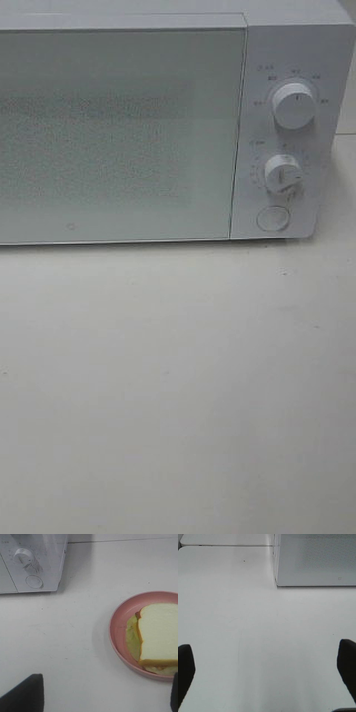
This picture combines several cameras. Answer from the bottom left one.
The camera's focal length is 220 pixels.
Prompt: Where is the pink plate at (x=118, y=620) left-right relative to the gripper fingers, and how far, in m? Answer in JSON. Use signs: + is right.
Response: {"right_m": 0.03}

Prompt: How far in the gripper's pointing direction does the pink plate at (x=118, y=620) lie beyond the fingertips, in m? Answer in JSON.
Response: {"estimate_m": 0.33}

